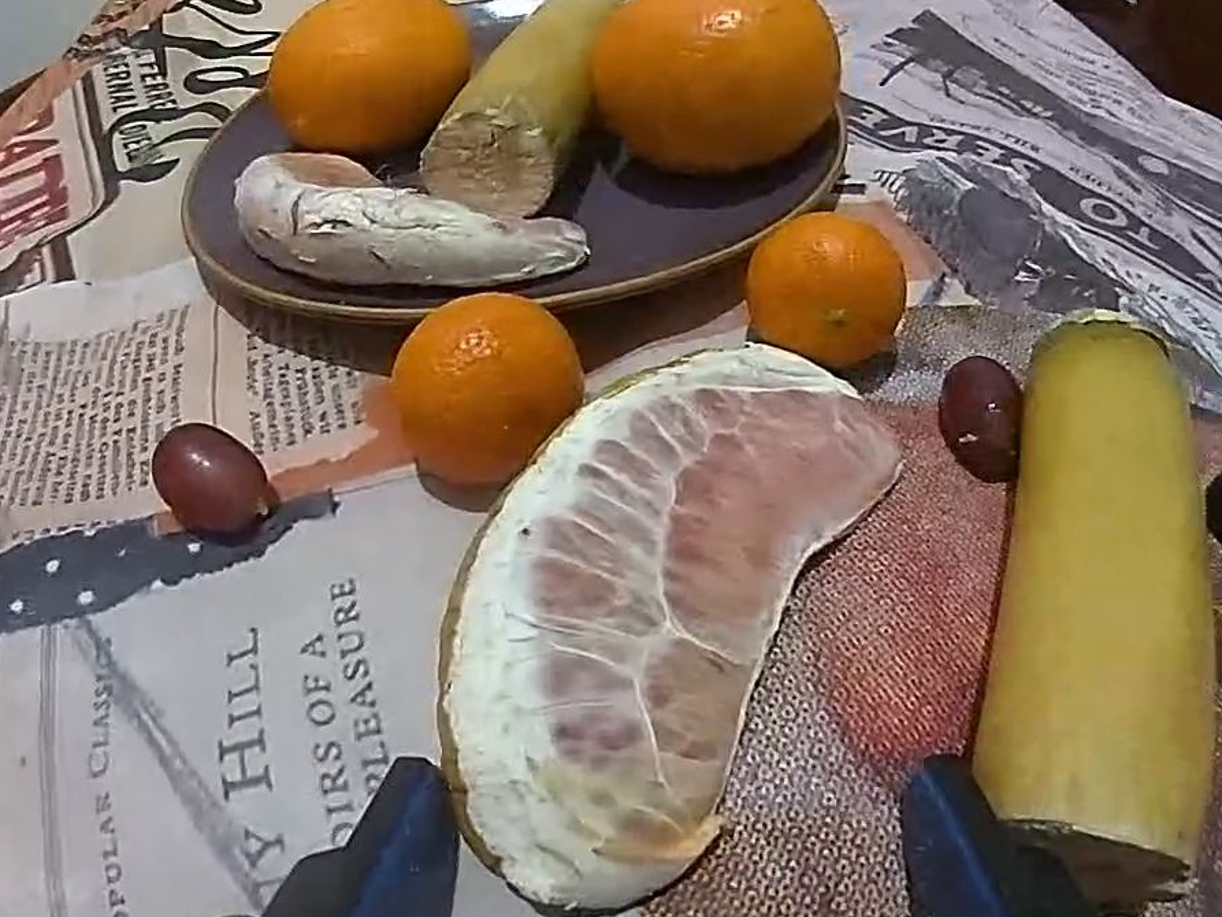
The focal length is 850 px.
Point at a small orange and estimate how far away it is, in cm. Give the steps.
Location: (489, 374)
Edge pixels: (415, 454), (548, 311)
Apparent size = √((548 - 415)² + (454 - 311)²) = 195 px
True size ≈ 3.6 cm
Depth = focal length · true size / apparent size = 850 · 3.6 / 195 = 15.7 cm
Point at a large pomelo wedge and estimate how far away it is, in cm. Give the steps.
Location: (626, 583)
Edge pixels: (480, 535), (757, 674)
Apparent size = √((757 - 480)² + (674 - 535)²) = 310 px
True size ≈ 4.8 cm
Depth = focal length · true size / apparent size = 850 · 4.8 / 310 = 13.2 cm
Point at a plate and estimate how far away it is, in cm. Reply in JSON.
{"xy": [656, 225], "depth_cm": 20.7}
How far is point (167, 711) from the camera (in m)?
0.13
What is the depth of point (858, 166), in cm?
22.7
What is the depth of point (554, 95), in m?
0.19
